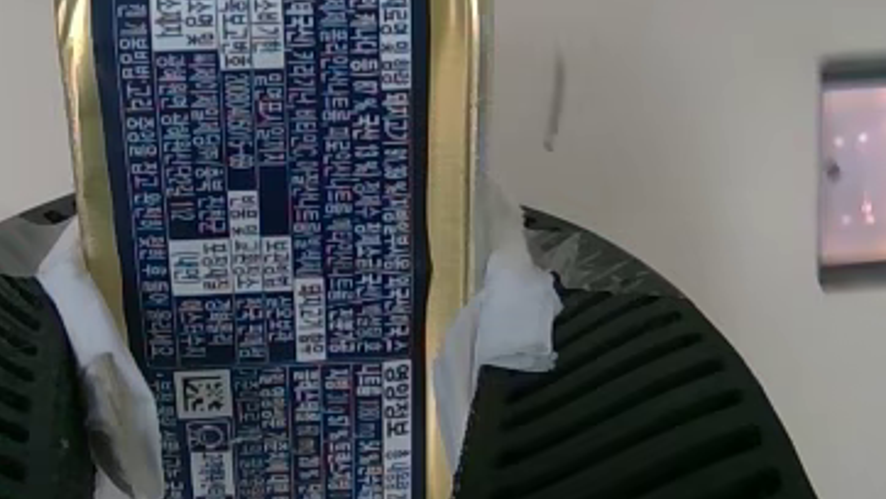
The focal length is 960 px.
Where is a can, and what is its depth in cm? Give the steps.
Position in the image: (277, 64)
Opposite edges: (83, 248), (473, 214)
Size in the image = sqrt((473 - 83)^2 + (248 - 214)^2) = 391 px
Real size: about 4.3 cm
Depth = focal length * real size / size in the image = 960 * 4.3 / 391 = 10.6 cm
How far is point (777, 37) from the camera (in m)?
0.24
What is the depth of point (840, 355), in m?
0.25
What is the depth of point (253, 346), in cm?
10.9
